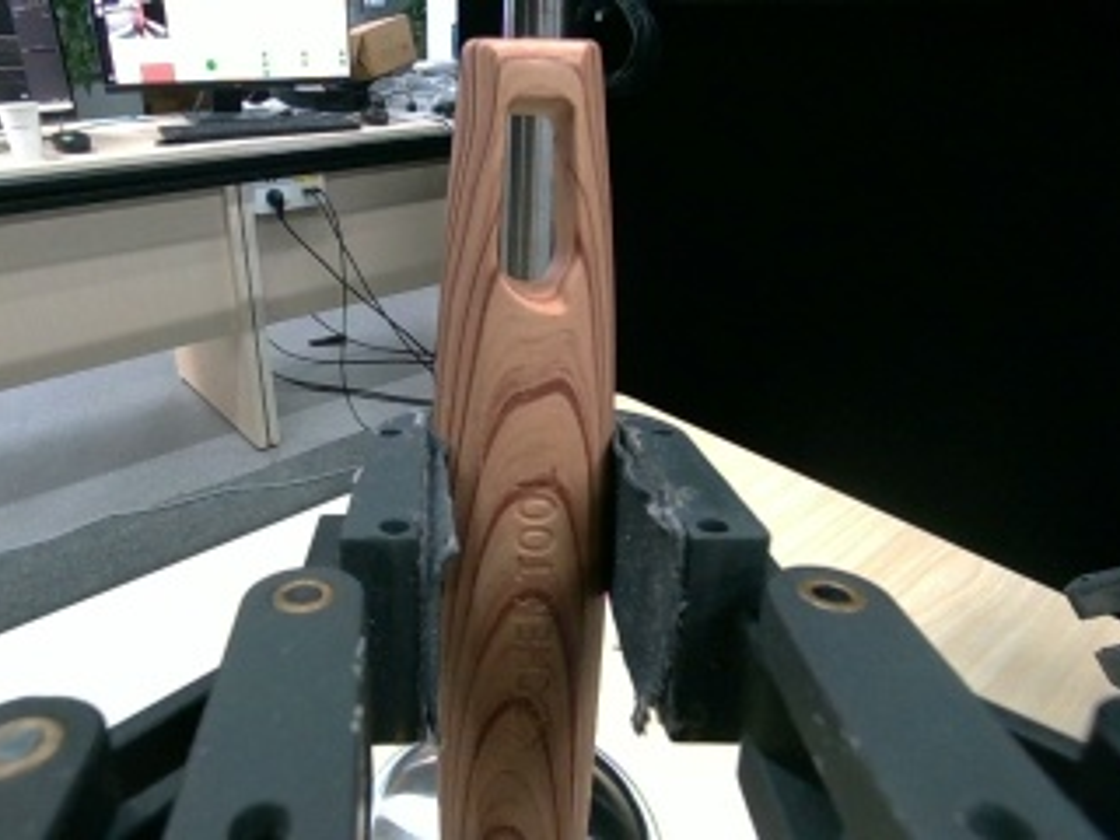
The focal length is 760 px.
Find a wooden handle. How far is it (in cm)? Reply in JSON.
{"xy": [523, 411], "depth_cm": 9.3}
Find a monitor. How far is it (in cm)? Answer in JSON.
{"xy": [232, 47], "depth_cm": 190.2}
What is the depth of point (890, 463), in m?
1.26
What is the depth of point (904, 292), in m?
1.16
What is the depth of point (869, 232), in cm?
117.7
